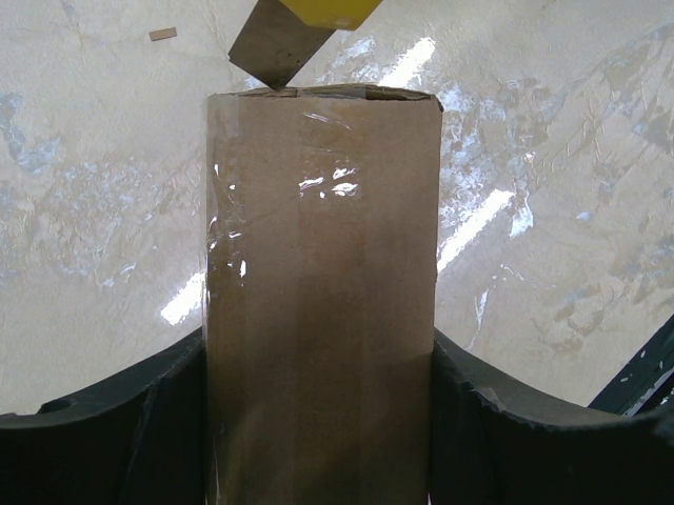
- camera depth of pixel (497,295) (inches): 12
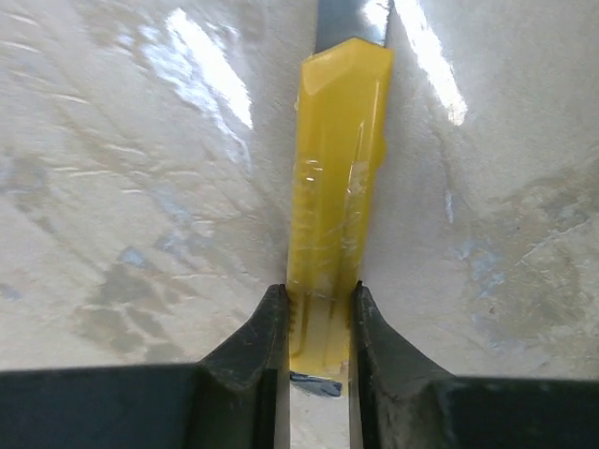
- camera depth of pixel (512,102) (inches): 5
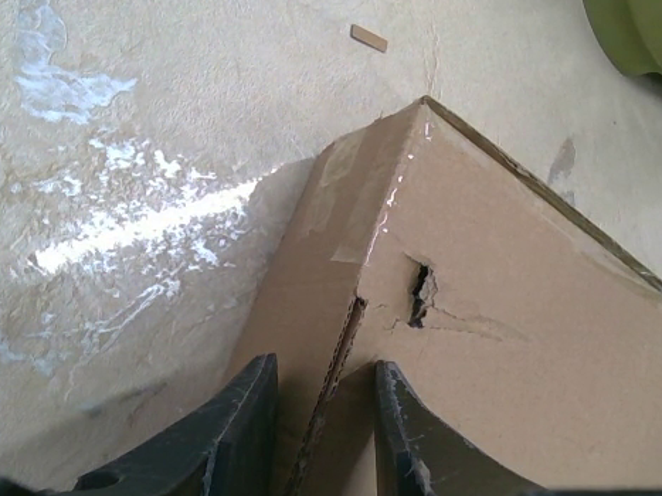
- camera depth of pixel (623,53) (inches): 12
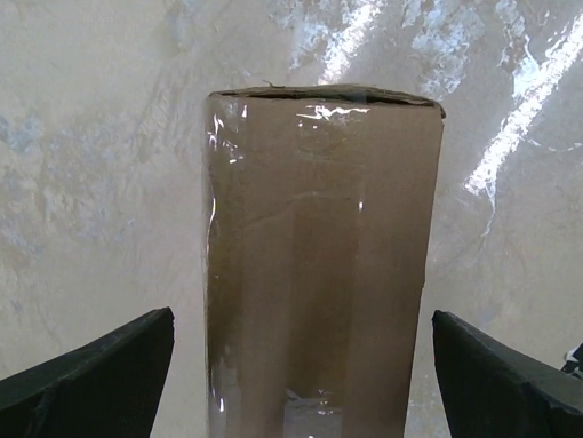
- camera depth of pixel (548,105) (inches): 11
